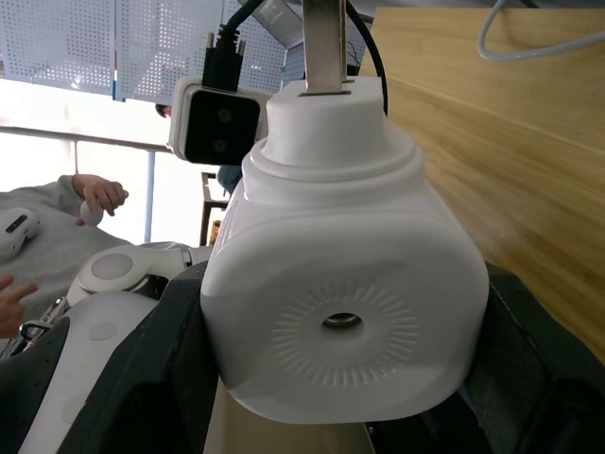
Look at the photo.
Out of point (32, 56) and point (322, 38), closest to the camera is point (322, 38).
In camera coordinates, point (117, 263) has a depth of 371 millimeters.
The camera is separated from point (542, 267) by 319 millimeters.
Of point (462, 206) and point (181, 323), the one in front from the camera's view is point (181, 323).
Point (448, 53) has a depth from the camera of 454 millimeters.
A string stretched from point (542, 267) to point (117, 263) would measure 399 millimeters.
